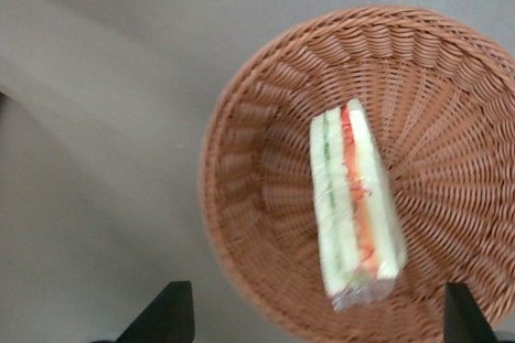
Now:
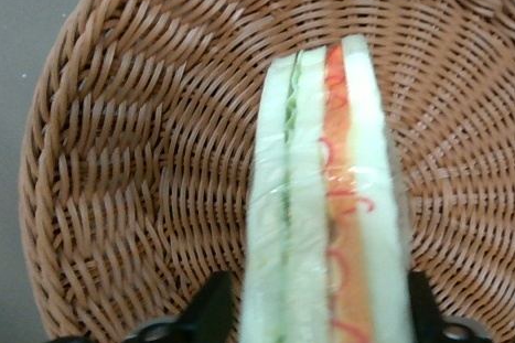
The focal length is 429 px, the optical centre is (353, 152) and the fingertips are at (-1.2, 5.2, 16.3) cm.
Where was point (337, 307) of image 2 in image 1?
[359, 240]
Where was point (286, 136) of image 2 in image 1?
[326, 164]
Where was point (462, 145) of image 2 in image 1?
[426, 146]
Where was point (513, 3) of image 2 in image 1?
[440, 61]
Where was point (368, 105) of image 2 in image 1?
[364, 141]
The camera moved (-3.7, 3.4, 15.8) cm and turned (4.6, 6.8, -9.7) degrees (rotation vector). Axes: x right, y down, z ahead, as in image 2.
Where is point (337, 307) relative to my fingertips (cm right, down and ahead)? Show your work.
Match in image 1: (359, 240)
Lens distortion: small
Corrected for the turn = (359, 240) rotated by (-4.6, -6.8, 9.7) degrees = (289, 273)
Disparity in x = 289 - 337 = -48 px
Pixels from centre = 289 - 353 = -64 px
Depth = (focal length · move right - pixels from centre · move ahead) / disparity = (429 · (-3.7) - (-64) · 15.8) / (-48) = (-1587.3 - (-1011.2)) / (-48) = -576.1 / (-48) = 12.0 cm
Right of the camera = (x - centre x) · depth / focal length = (337 - 353) · 12.0 / 429 = -0.4 cm
Down from the camera = (y - centre y) · depth / focal length = (307 - 152) · 12.0 / 429 = 4.3 cm
From the fingertips = (right, down, depth) - fingertips = (-0.4, 4.3, 12.0) - (-1.2, 5.2, 16.3) = (0.8, -0.9, -4.3) cm
Between the fingers? maybe
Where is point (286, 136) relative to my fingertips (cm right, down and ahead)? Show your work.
Match in image 1: (326, 164)
Lens distortion: small
Corrected for the turn = (326, 164) rotated by (-4.6, -6.8, 9.7) degrees = (270, 190)
Disparity in y = 190 - 136 = 54 px
Pixels from centre = 190 - 152 = 38 px
Depth = (focal length · move down - pixels from centre · move ahead) / disparity = (429 · 3.4 - 38 · 15.8) / 54 = (1458.6 - 600.4) / 54 = 858.2 / 54 = 15.9 cm
Right of the camera = (x - centre x) · depth / focal length = (286 - 353) · 15.9 / 429 = -2.5 cm
Down from the camera = (y - centre y) · depth / focal length = (136 - 152) · 15.9 / 429 = -0.6 cm
From the fingertips = (right, down, depth) - fingertips = (-2.5, -0.6, 15.9) - (-1.2, 5.2, 16.3) = (-1.3, -5.8, -0.4) cm
Between the fingers? no
